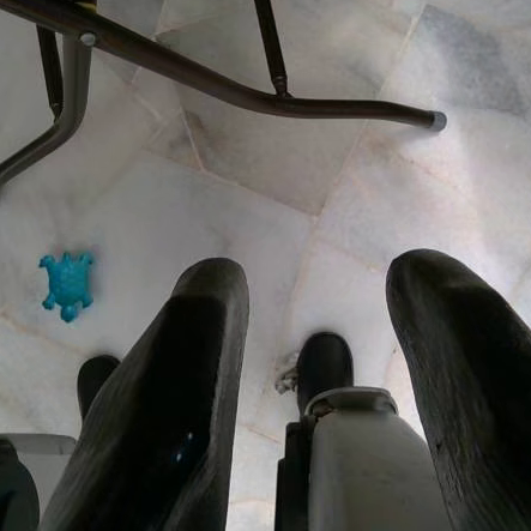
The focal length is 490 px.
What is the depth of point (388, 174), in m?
0.66
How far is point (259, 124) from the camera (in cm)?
66.7
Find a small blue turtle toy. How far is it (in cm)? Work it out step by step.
Position in the image: (68, 283)
Edges: (66, 253), (66, 321)
Apparent span = 321 − 253 = 68 px
Physical span ≈ 9.2 cm
Distance from the camera = focal length × physical span ÷ apparent span = 490 × 9.2 ÷ 68 = 66.3 cm
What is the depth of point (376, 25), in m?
0.68
